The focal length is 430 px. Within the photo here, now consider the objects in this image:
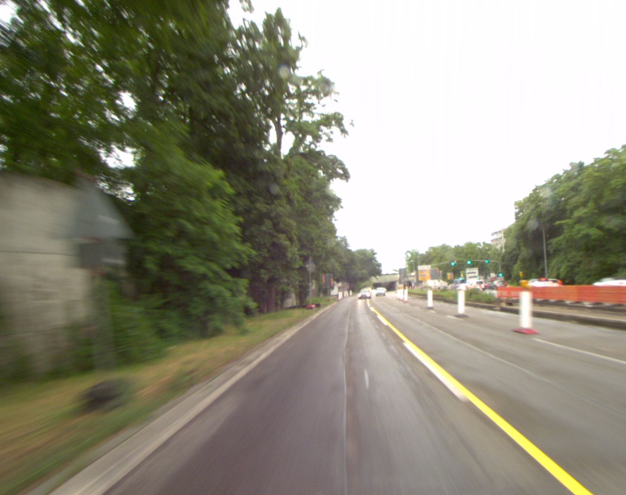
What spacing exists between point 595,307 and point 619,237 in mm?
31500

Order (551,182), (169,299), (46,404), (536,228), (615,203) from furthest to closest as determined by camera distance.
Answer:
(536,228) > (551,182) > (615,203) > (169,299) > (46,404)

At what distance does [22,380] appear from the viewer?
7.89 metres

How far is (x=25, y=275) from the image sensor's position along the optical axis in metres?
8.46

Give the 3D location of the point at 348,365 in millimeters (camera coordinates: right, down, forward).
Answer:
(798, 2519, 8744)

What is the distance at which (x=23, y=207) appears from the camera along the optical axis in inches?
340

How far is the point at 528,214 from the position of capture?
63403 millimetres

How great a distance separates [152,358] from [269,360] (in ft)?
8.46

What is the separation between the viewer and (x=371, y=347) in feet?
37.1

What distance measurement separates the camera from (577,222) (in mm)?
48170

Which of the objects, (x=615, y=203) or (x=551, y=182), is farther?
(x=551, y=182)

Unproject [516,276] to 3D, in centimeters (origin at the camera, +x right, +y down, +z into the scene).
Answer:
(3800, 544, 7565)

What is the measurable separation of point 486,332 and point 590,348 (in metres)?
4.19

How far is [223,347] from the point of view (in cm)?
1137

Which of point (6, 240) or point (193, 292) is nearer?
point (6, 240)

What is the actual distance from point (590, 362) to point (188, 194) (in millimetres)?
11135

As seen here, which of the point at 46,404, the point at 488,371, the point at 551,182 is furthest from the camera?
the point at 551,182

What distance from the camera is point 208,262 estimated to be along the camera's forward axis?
15.0 metres

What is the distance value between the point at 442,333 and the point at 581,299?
15.7 meters

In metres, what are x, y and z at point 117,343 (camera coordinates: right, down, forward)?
(-3.76, 1.92, 8.52)

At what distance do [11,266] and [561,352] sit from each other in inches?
449

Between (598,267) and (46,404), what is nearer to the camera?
(46,404)

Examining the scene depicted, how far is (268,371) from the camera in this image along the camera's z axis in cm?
882
